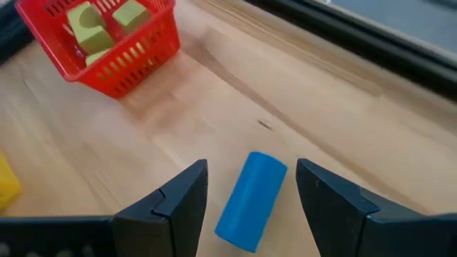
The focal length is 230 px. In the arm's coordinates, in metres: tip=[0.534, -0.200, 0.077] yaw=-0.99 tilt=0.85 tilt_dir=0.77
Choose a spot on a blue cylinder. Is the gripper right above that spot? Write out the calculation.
Blue cylinder: pixel (249, 201)
Where the gripper would land: (265, 193)
Gap right in the image: about -0.011 m
Gap up in the image: about -0.006 m
Image right, in the arm's axes = (cos(yaw), sin(yaw)) = (cos(-0.99), sin(-0.99)) = (0.549, -0.836)
Image up, in the arm's axes = (-sin(yaw), cos(yaw)) = (0.836, 0.549)
Move = gap right * image right + gap up * image up = -0.011 * (0.549, -0.836) + (-0.006) * (0.836, 0.549) = (-0.011, 0.006) m
Goal = tip + move = (0.534, -0.200) + (-0.011, 0.006) = (0.523, -0.194) m
Distance to move = sqrt((-0.011)^2 + 0.006^2) = 0.013 m
Lined up (within 0.02 m)? 0.013 < 0.02, so yes
